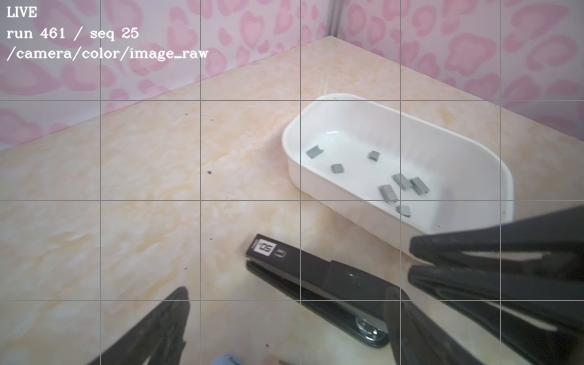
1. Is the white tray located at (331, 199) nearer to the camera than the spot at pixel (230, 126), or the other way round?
The white tray located at (331, 199) is closer to the camera.
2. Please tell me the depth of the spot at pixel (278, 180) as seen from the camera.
Around 29.8cm.
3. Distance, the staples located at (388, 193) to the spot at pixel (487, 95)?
About 44.0cm apart.
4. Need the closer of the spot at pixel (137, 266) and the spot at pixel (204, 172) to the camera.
The spot at pixel (137, 266) is closer to the camera.
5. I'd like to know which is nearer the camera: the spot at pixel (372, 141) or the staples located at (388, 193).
The staples located at (388, 193) is in front.
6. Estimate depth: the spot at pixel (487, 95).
It's about 47.5cm away.
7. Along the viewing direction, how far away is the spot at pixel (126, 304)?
Around 20.4cm.
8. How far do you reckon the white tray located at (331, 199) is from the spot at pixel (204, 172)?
The distance is about 18.9cm.
